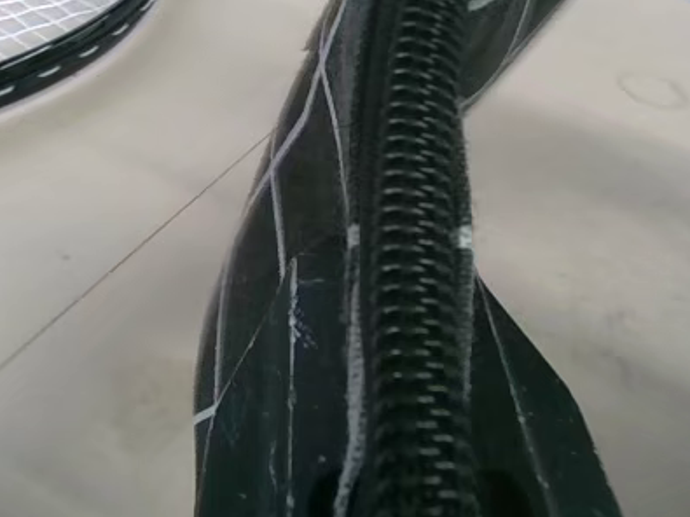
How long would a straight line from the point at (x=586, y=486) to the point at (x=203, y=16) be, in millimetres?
It's about 351 mm.
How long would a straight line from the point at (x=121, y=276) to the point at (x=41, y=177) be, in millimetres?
It's about 62 mm.
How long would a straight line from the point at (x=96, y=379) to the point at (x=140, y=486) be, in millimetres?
It's about 37 mm.
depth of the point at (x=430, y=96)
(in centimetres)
The depth is 6.4 cm.
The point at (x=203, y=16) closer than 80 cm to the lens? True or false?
True
